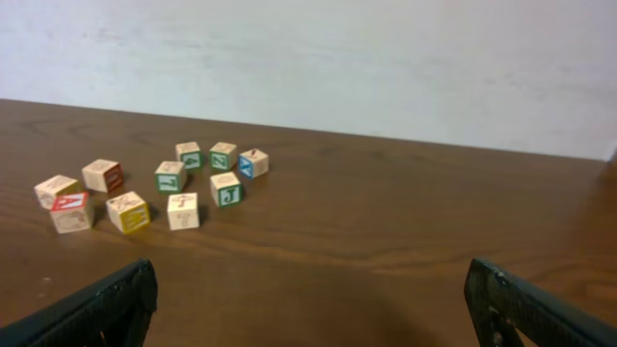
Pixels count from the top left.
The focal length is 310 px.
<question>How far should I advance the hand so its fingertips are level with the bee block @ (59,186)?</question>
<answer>23.4 cm</answer>
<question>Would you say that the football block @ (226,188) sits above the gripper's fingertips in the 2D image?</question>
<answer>yep</answer>
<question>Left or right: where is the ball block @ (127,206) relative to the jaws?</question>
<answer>left</answer>
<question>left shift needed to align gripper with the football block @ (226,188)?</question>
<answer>yep</answer>
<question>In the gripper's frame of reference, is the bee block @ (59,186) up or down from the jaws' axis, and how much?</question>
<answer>8.7 cm down</answer>
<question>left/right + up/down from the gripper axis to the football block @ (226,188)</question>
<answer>9.8 cm to the left, then 10.3 cm down</answer>
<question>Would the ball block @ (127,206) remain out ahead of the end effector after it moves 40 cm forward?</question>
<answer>nope</answer>
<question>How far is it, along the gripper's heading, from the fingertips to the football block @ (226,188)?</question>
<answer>26.2 cm</answer>
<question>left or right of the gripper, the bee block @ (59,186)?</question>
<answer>left</answer>
